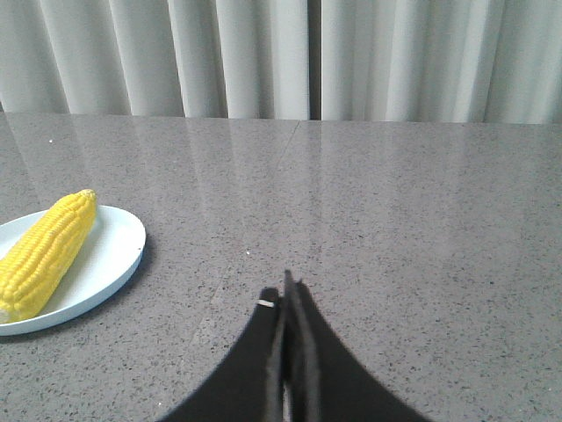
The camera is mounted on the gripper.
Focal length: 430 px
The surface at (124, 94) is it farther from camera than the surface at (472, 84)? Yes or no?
yes
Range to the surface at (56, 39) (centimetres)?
79.5 centimeters
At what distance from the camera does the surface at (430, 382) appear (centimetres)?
29.4 centimeters
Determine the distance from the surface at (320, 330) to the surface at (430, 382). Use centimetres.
24.6 centimeters
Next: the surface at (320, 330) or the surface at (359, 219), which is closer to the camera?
the surface at (320, 330)
